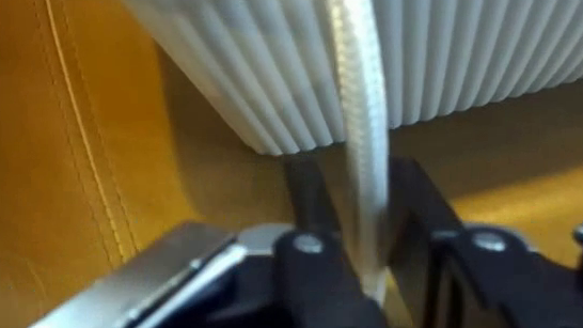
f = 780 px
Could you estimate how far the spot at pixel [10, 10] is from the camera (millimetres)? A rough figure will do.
About 281 mm
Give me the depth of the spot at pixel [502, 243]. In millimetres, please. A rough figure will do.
About 129 mm
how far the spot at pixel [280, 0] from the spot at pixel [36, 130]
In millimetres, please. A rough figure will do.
About 131 mm
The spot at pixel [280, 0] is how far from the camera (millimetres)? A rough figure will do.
About 152 mm
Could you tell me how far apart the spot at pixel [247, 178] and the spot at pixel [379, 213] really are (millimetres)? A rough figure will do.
About 139 mm
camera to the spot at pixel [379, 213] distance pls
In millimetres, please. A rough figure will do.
About 145 mm
